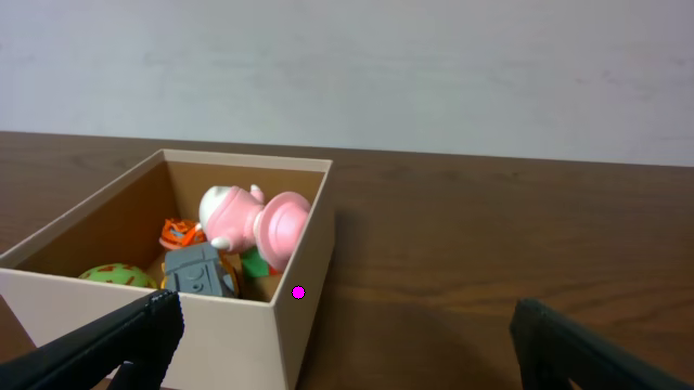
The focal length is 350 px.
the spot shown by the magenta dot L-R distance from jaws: Left 3.1 cm
